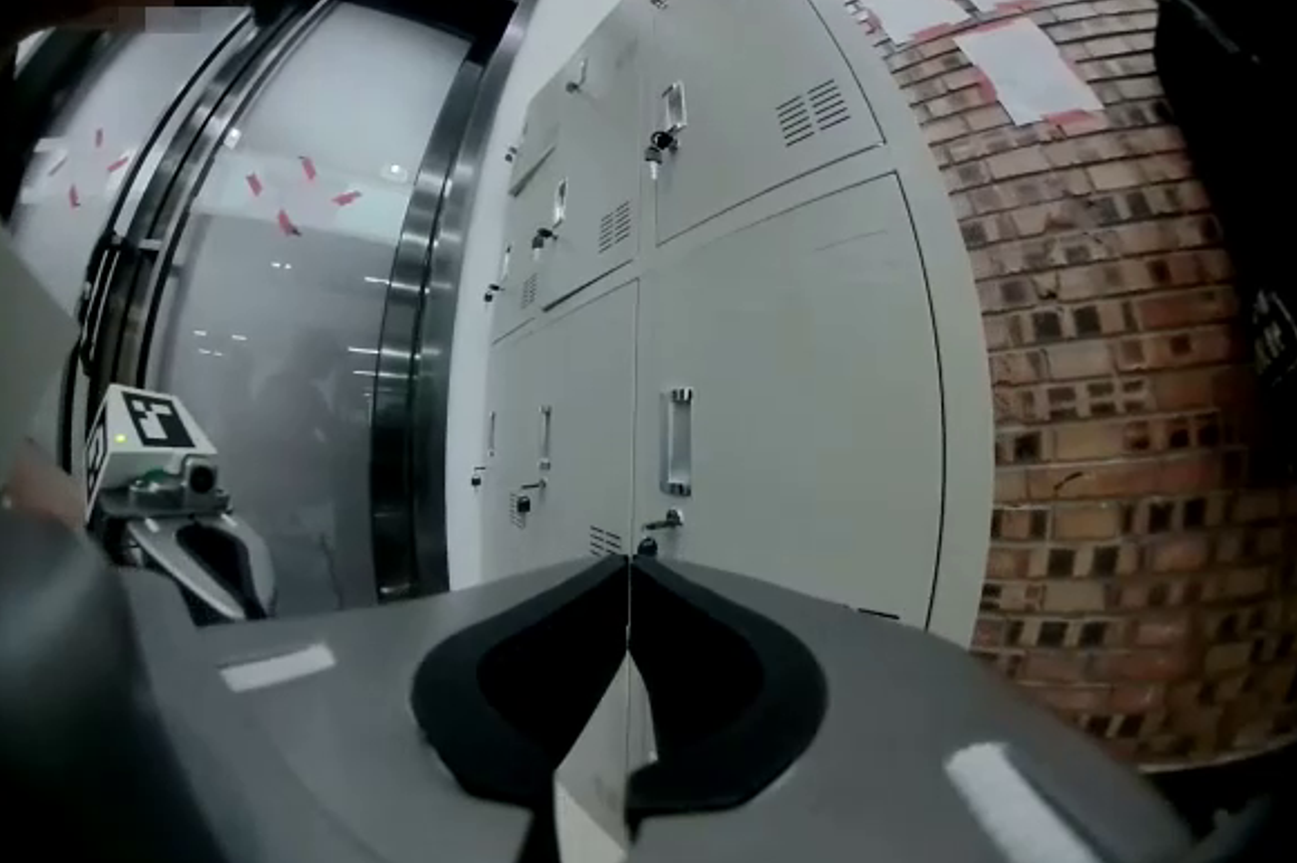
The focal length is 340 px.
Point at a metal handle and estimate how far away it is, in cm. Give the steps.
Location: (674, 481)
Edge pixels: (676, 390), (676, 495)
Apparent size = 495 - 390 = 105 px
Real size ~ 10.7 cm
Distance = focal length * real size / apparent size = 340 * 10.7 / 105 = 34.6 cm
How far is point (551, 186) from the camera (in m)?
0.675
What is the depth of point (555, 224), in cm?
61.7
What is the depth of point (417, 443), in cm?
78.0
